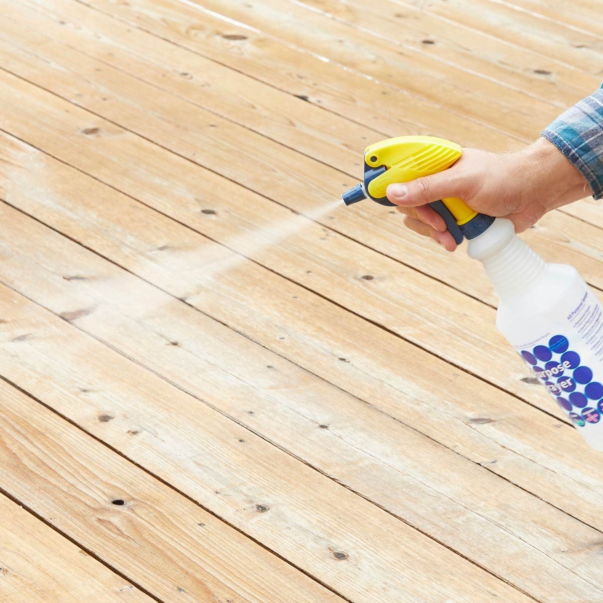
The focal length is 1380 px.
Operator: Estimate how far the spot at (518,181) lies from the spray nozzle seen at (413,168) in the physical scene. Answer in cm.
Robot: 12
Operator: Is the spot at (441,193) more distant from the camera than 300 cm? (Y/N)
Robot: N.
Operator: The spray nozzle seen at (413,168) is how far from the camera? Answer in cm.
Robot: 120
Operator: Quick one: depth of the spot at (251,399)? Answer in cm.
Robot: 150
Operator: From where the camera sits, does the spot at (518,181) lie nearer than the spot at (103,357)? (Y/N)
Robot: Y.
